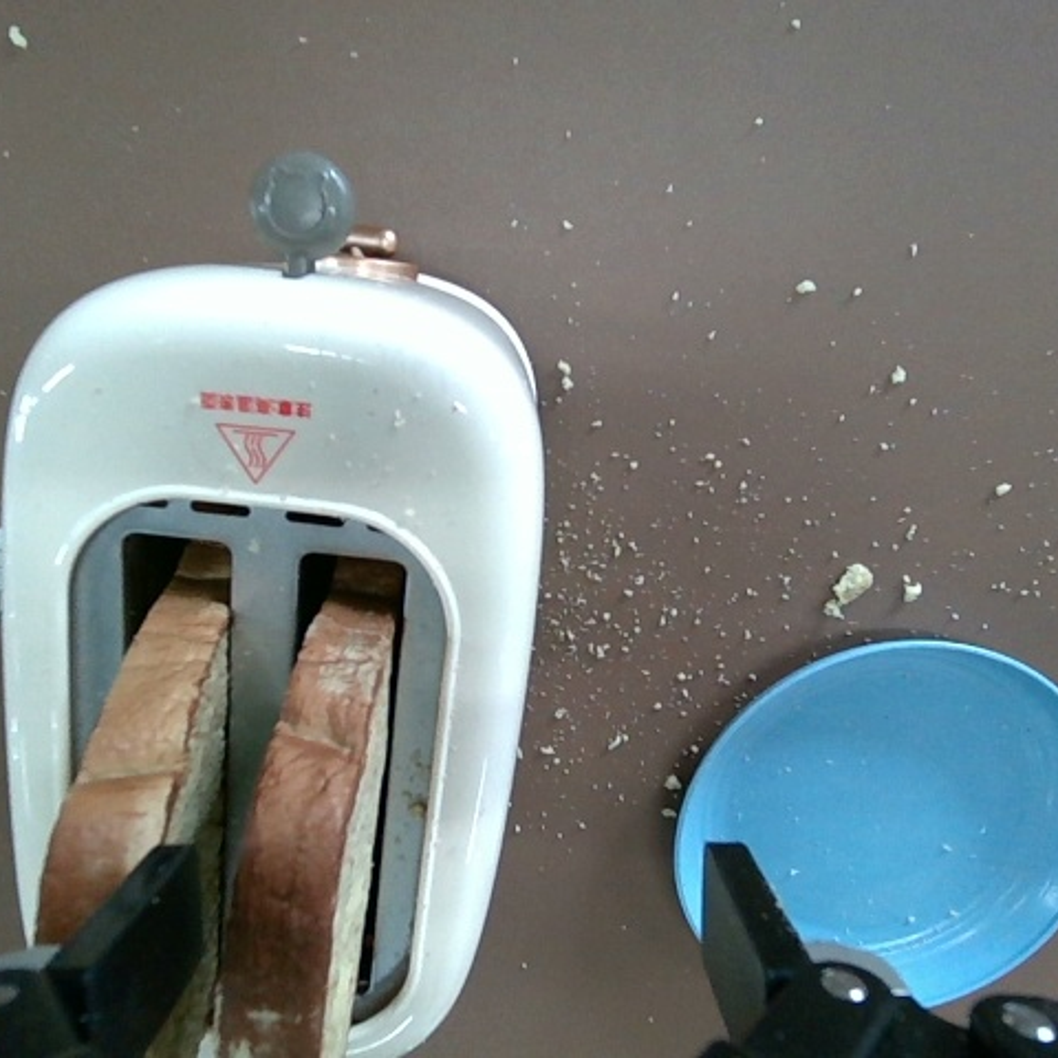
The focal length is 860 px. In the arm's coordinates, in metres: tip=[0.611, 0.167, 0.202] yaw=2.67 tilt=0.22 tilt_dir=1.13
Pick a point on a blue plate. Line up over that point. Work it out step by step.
Blue plate: pixel (898, 805)
Where the gripper would land: (463, 733)
Offset right in the image ≈ 0.193 m
Offset up in the image ≈ -0.137 m
Image right, in the arm's axes = (cos(yaw), sin(yaw)) = (cos(2.67), sin(2.67)) = (-0.891, 0.454)
Image up, in the arm's axes = (-sin(yaw), cos(yaw)) = (-0.454, -0.891)
Move = offset right × image right + offset up × image up = 0.193 × (-0.891, 0.454) + (-0.137) × (-0.454, -0.891) = (-0.110, 0.210) m
Goal = tip + move = (0.611, 0.167) + (-0.110, 0.210) = (0.501, 0.377) m
Distance to move = √((-0.110)² + 0.210²) = 0.237 m
Lined up already (within 0.02 m)? 0.237 ≥ 0.02, so no
